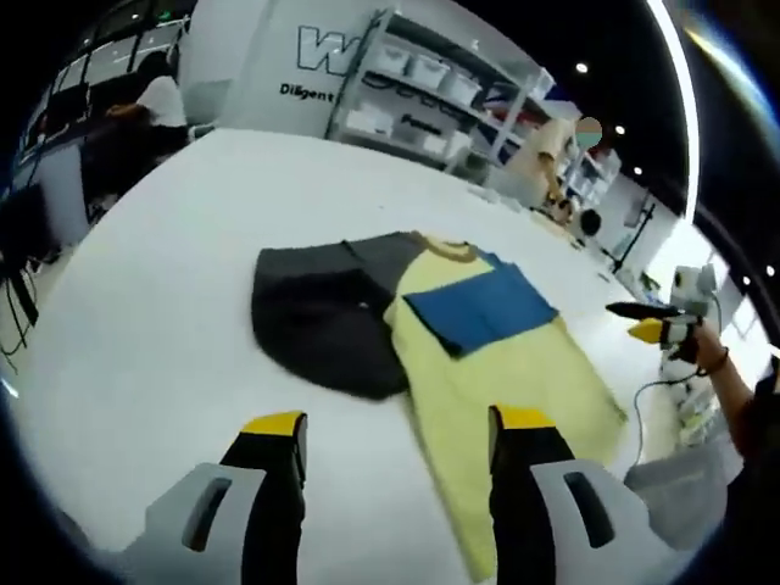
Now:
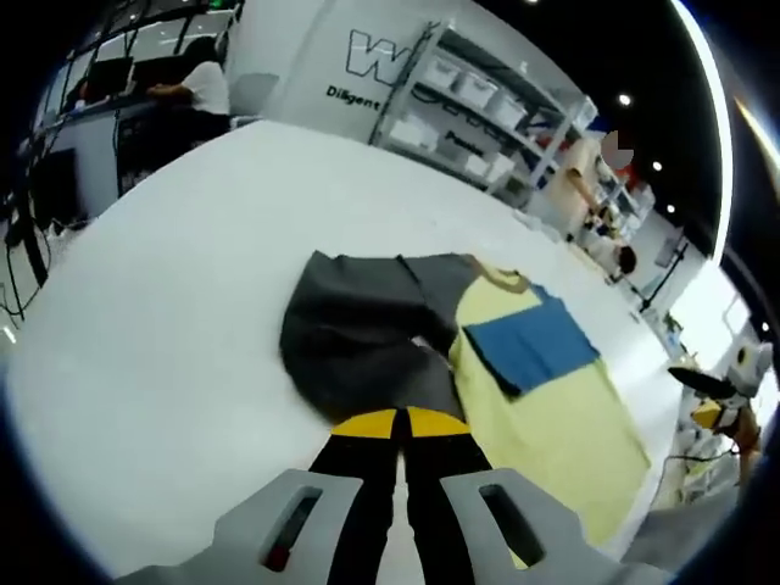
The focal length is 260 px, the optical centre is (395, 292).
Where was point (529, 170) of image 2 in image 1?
[488, 144]
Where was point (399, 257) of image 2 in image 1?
[343, 242]
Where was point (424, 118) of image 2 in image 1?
[378, 105]
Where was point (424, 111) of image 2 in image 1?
[378, 97]
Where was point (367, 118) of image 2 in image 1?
[322, 111]
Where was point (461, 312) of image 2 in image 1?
[403, 284]
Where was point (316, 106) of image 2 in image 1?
[270, 106]
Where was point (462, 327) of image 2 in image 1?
[403, 296]
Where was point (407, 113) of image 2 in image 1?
[361, 102]
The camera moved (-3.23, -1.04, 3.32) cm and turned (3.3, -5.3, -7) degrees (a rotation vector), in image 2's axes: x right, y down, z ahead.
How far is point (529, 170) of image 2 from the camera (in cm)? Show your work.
In image 1: (488, 144)
Lens distortion: too large to triangulate
Depth ≈ 271.7 cm
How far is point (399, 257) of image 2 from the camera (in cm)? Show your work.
In image 1: (343, 242)
Lens distortion: small
Corrected for the turn = (343, 242) rotated by (-3.3, 5.3, 7) degrees = (373, 254)
Shift in x = 373 - 399 = -26 px
Pixels from centre = 373 - 395 = -22 px
Depth = (focal length * move right - pixels from centre * move ahead) / shift = (260 * (-3.23) - (-22) * 3.32) / (-26) = (-839.8 - (-73.04)) / (-26) = -766.76 / (-26) = 29.5 cm
